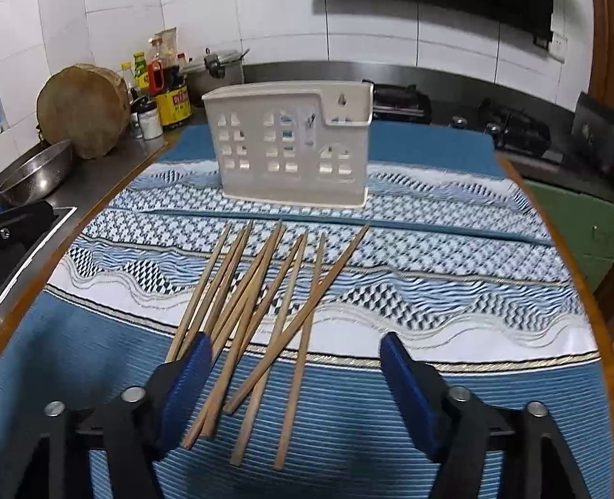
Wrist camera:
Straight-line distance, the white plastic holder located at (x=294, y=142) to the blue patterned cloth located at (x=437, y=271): 204 mm.
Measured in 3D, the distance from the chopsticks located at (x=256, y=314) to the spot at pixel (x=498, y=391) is 218 mm.
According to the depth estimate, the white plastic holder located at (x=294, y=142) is 310 mm from the camera.
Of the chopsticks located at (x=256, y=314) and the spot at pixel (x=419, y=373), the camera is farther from the chopsticks located at (x=256, y=314).
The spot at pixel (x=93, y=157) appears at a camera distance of 670 mm.
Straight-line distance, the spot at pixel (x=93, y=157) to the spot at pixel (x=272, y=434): 883 mm.
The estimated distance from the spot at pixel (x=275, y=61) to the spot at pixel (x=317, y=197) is 902 mm.
